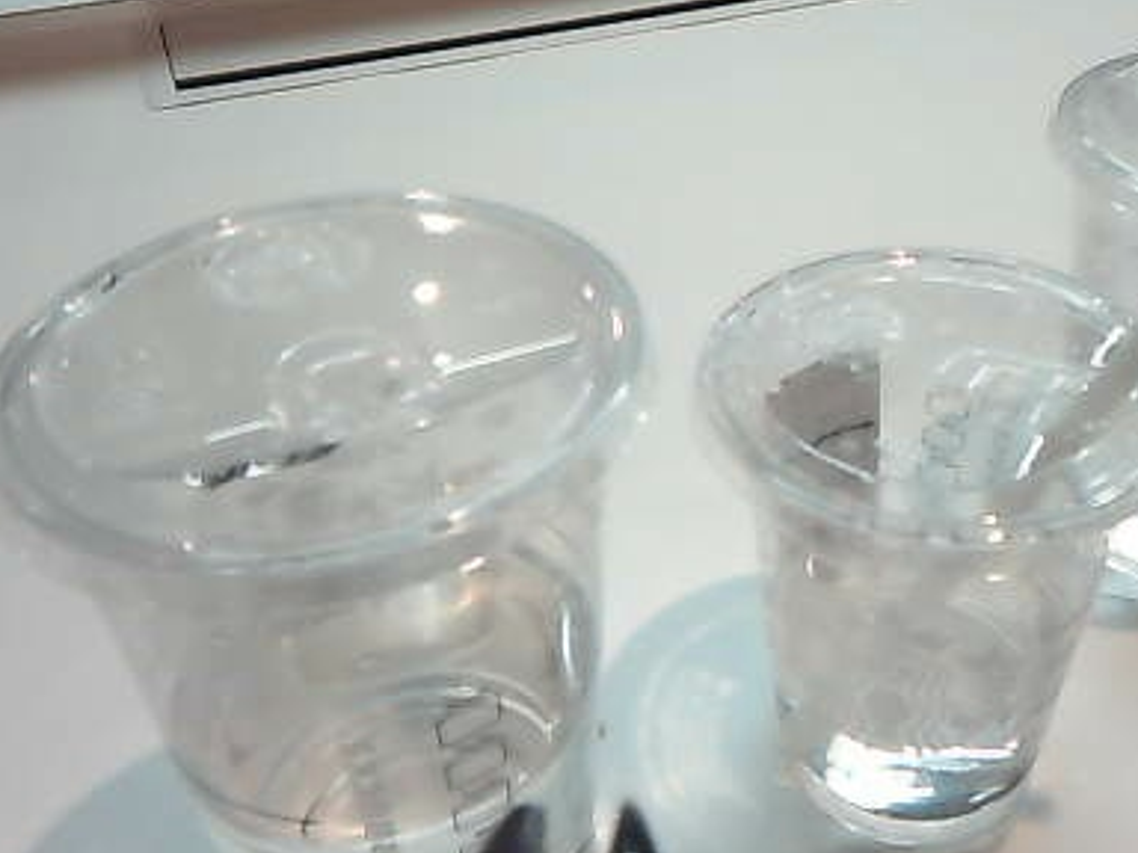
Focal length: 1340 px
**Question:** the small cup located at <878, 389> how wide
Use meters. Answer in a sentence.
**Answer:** The span of the small cup located at <878, 389> from edge to edge is 0.079 meters.

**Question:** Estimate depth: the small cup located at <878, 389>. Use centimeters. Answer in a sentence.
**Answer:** The small cup located at <878, 389> has a depth from the camera of 26.2 centimeters.

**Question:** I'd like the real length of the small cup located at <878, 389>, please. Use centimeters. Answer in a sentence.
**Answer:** The physical length of the small cup located at <878, 389> comes to roughly 11.5 centimeters.

